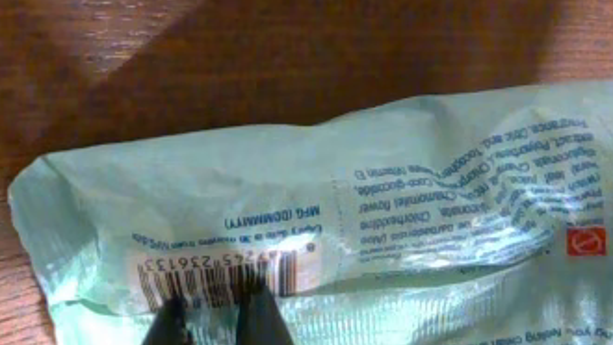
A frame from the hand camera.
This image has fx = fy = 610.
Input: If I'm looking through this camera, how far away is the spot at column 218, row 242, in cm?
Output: Maybe 9.4 cm.
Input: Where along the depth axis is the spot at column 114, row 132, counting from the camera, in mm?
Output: It's roughly 89 mm from the lens.
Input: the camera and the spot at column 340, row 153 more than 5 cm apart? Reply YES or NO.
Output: YES.
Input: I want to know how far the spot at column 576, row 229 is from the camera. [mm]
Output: Somewhere near 107 mm.
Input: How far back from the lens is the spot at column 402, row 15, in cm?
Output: That's 11.7 cm.
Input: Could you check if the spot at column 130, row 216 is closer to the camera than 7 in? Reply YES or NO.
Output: YES.
